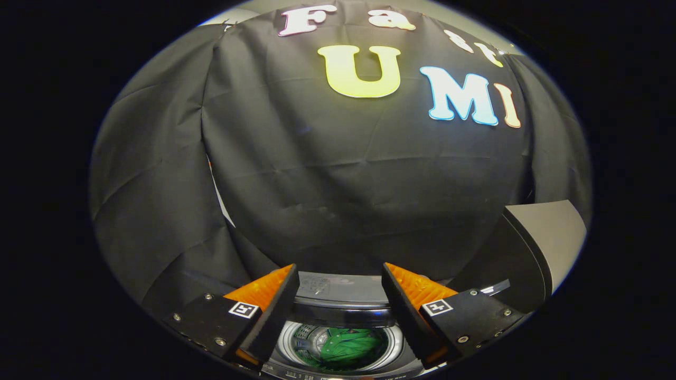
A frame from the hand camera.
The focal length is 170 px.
Can you tell how far the black cloth wall @ (344, 185) is from the camera?

65.3 cm

quick q: the spot at (409, 211) farther from cam than the spot at (268, 133)? (Y/N)

Y

What distance is there between the spot at (296, 81) and the black cloth wall @ (344, 185)?

49.3 cm

How far back from the lens is the spot at (267, 175)?

58.9 cm

Looking at this photo, what's the depth of the spot at (332, 113)?

54.2 cm

